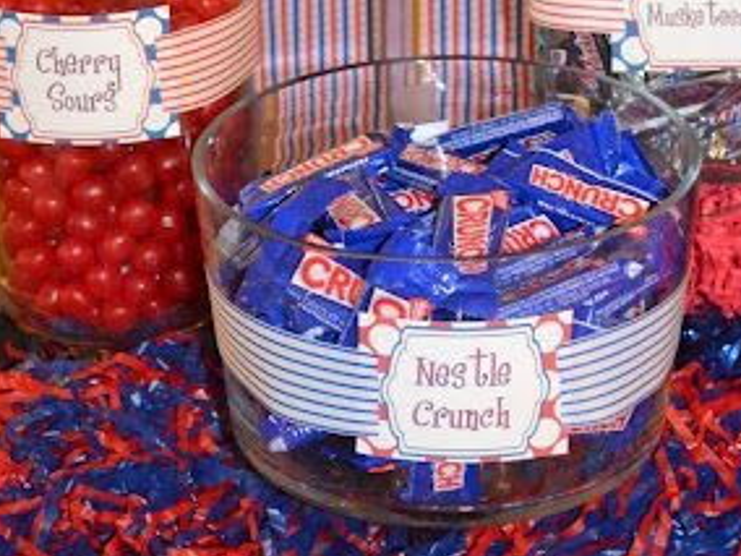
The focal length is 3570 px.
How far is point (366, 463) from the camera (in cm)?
173.9
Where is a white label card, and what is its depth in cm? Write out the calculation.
Location: (468, 387)
Edge pixels: (382, 390), (557, 387)
Apparent span = sqrt((557 - 382)^2 + (390 - 387)^2) = 175 px
Real span: about 8.3 cm
Distance from the camera = focal length * real span / apparent span = 3570 * 8.3 / 175 = 169.3 cm
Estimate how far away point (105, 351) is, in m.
1.988
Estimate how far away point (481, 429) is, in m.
1.702
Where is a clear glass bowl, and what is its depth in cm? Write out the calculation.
Location: (434, 319)
Edge pixels: (204, 251), (669, 366)
Apparent span = sqrt((669 - 204)^2 + (366 - 251)^2) = 479 px
Real span: about 23.2 cm
Distance from the camera = focal length * real span / apparent span = 3570 * 23.2 / 479 = 172.9 cm
